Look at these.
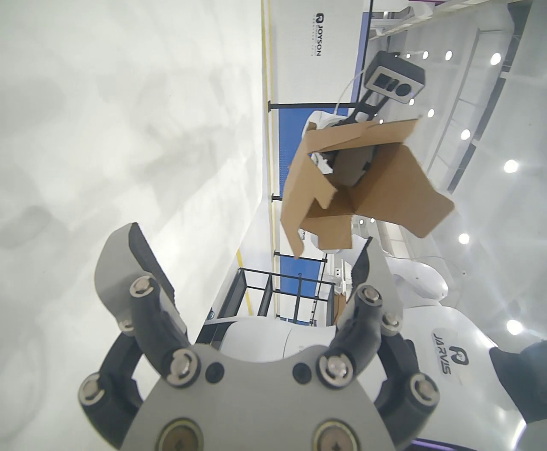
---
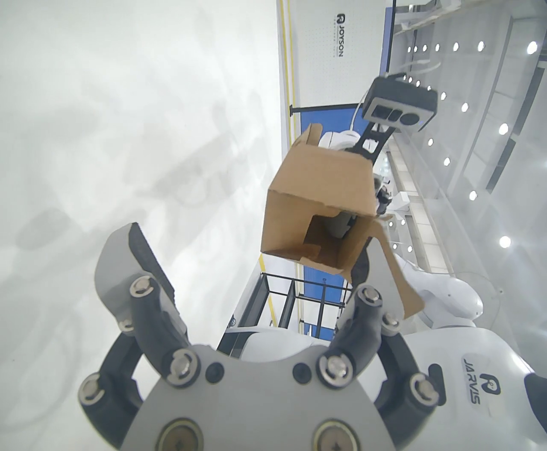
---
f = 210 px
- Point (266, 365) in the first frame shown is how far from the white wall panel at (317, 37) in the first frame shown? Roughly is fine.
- Roughly 305 centimeters.
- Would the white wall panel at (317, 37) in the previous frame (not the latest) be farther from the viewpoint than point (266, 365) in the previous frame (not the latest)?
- Yes.
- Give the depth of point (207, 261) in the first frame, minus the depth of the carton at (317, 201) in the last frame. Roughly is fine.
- 24 centimeters.
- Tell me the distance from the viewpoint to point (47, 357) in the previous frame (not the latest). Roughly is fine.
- Roughly 14 centimeters.
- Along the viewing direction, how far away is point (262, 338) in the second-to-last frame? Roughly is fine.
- Roughly 54 centimeters.
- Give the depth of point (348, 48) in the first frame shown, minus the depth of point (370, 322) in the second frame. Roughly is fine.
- 205 centimeters.
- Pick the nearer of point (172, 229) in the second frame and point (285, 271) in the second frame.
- Point (172, 229) in the second frame.
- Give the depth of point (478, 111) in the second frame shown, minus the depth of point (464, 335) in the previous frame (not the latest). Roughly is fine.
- 346 centimeters.
